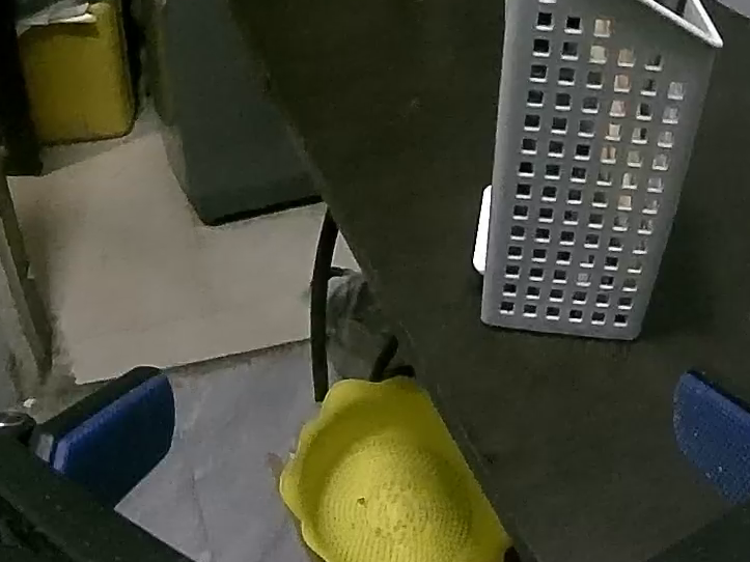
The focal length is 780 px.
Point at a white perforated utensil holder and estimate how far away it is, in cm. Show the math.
Position in the image: (602, 74)
Opposite edges: (496, 125), (691, 140)
Apparent size = √((691 - 496)² + (140 - 125)²) = 196 px
True size ≈ 7.3 cm
Depth = focal length × true size / apparent size = 780 × 7.3 / 196 = 29.1 cm
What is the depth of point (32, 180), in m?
1.725
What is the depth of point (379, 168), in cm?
44.8
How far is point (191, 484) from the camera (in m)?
1.106
